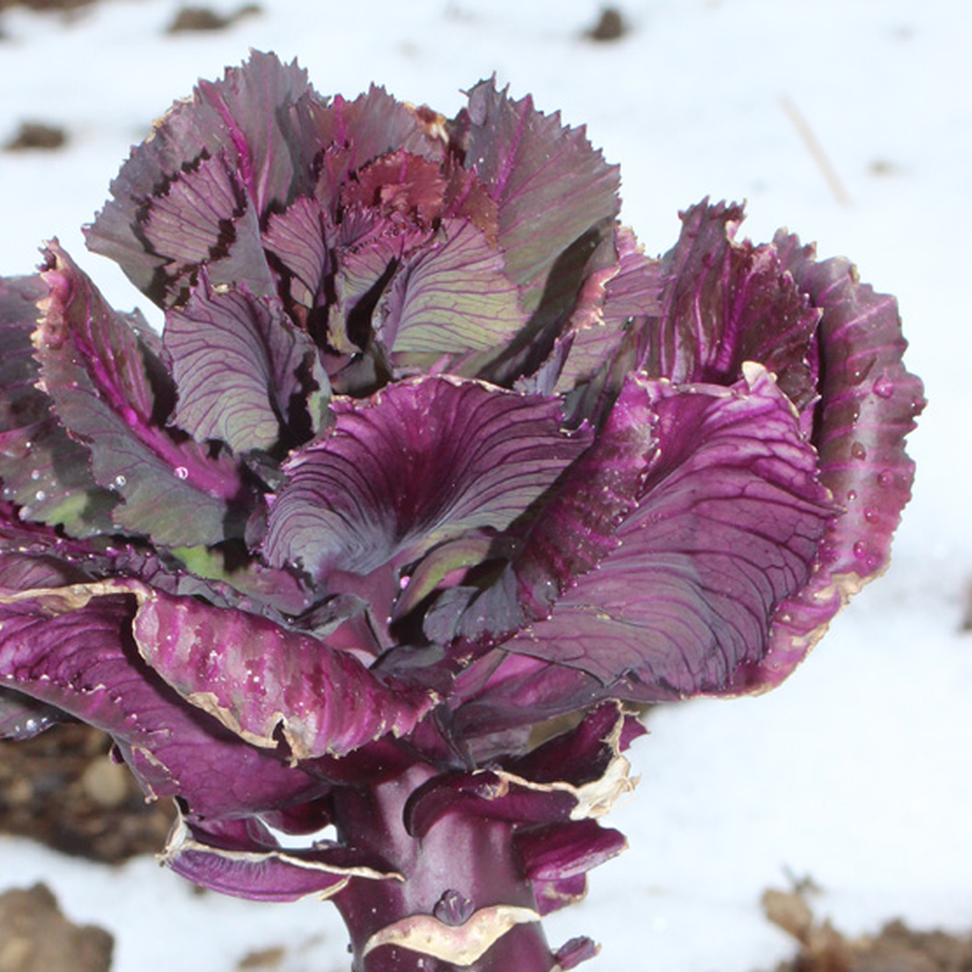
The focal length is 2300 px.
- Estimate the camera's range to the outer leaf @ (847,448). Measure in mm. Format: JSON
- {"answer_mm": 374}
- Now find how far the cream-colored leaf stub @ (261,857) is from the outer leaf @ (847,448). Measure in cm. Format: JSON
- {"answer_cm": 11.6}
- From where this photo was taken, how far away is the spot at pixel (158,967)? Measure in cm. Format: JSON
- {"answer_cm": 57.5}
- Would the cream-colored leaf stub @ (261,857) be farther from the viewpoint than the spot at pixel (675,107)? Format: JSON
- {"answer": false}
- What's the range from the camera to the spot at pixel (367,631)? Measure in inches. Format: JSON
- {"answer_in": 14.4}
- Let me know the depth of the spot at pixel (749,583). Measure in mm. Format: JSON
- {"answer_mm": 356}
